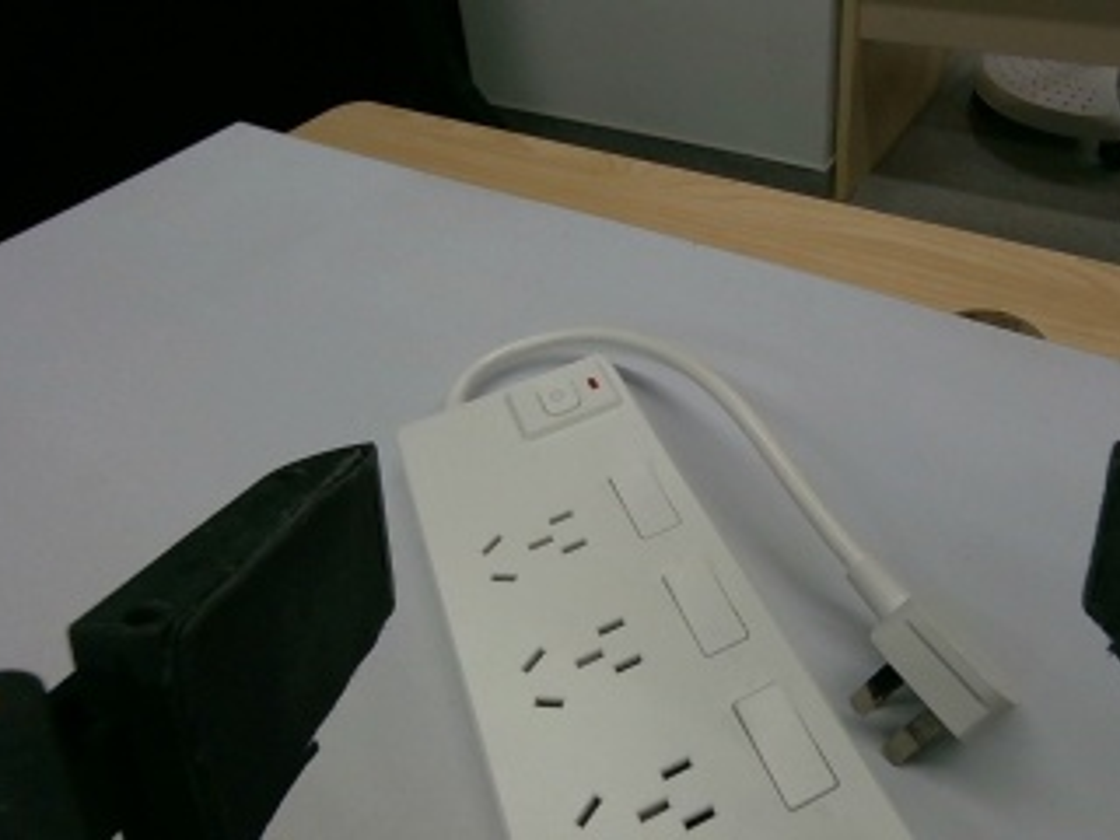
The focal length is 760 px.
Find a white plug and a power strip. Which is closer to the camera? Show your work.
White plug: at (929, 694), depth ~ 18.9 cm
Power strip: at (607, 638), depth ~ 21.3 cm
Compare the depths: 18.9 < 21.3
Closer to the camera: white plug
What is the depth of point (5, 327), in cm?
40.3
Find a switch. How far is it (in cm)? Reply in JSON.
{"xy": [558, 404], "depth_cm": 28.0}
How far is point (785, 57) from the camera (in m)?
1.40
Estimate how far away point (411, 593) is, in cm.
25.9
